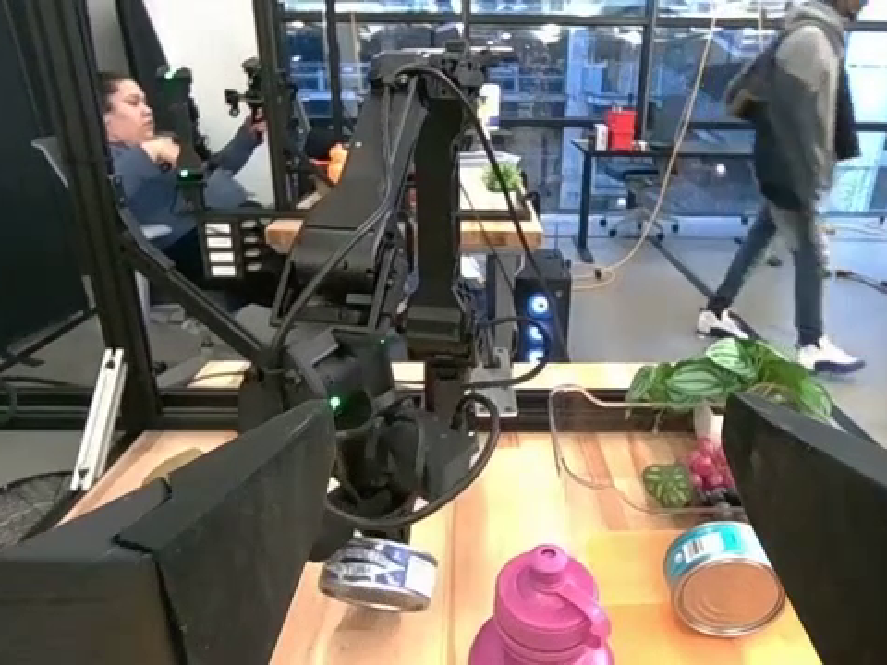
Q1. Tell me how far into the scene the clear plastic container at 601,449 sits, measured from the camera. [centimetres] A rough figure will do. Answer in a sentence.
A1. Relative to the camera, the clear plastic container at 601,449 sits at a depth of 68 cm.

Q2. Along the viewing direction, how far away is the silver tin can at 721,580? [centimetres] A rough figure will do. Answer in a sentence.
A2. From where the picture was taken, the silver tin can at 721,580 is about 43 cm away.

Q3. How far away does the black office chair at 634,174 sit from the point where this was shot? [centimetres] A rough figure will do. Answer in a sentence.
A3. The distance between the camera and the black office chair at 634,174 comes out to 443 cm.

